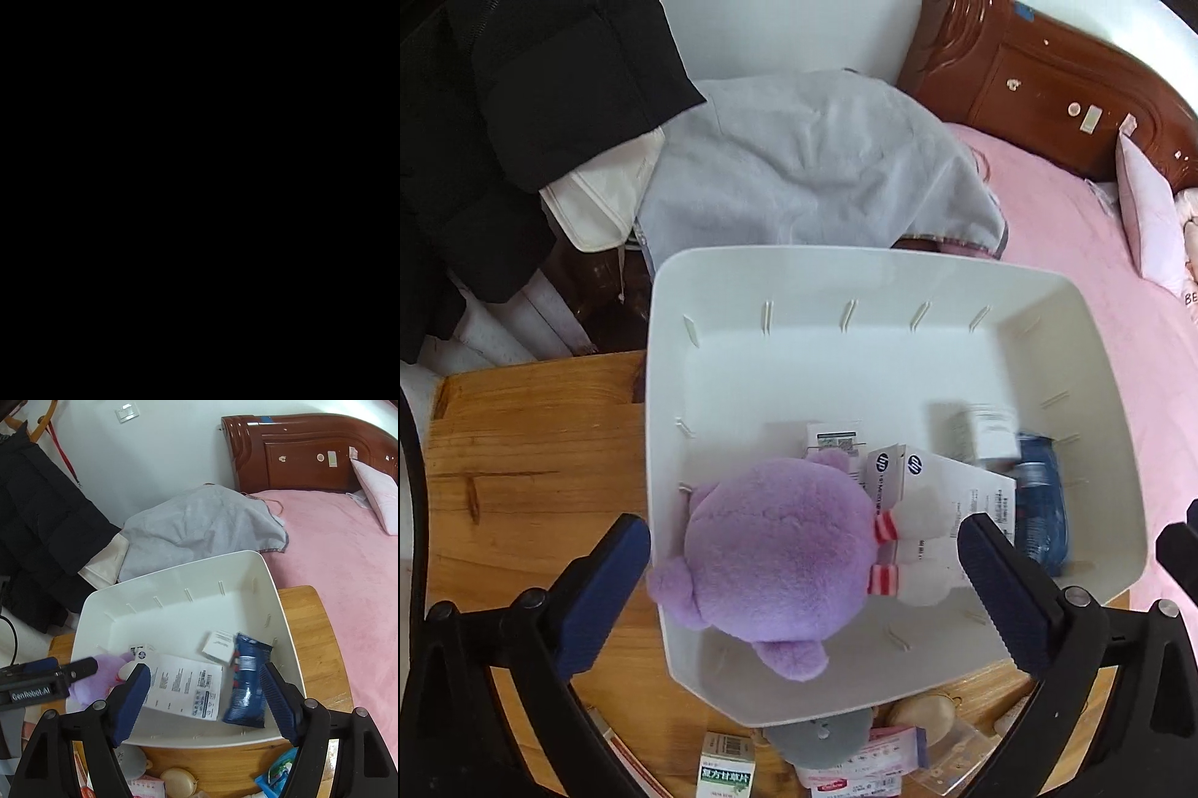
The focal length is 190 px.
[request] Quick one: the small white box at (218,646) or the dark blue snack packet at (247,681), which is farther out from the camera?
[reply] The small white box.
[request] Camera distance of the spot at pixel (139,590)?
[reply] Roughly 31.0 centimeters.
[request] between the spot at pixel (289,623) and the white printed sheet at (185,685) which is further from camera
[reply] The spot at pixel (289,623).
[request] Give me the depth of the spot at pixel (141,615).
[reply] Roughly 35.0 centimeters.
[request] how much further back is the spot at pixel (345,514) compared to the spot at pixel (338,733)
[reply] Roughly 47.1 centimeters.
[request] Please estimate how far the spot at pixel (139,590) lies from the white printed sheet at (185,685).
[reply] Roughly 17.5 centimeters.
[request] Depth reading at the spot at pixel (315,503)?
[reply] Roughly 57.3 centimeters.
